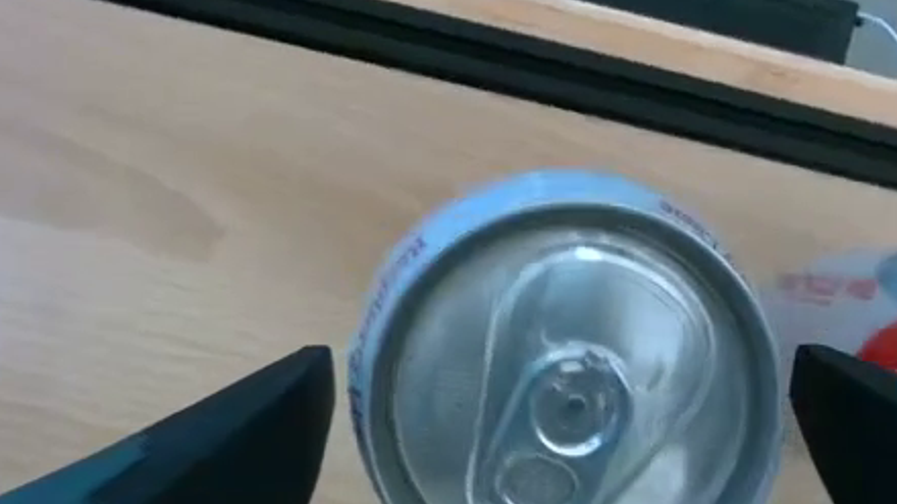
whats the distance to the pink-and-silver can @ (571,405) from the gripper fingers
Report lengths in cm.

1.7

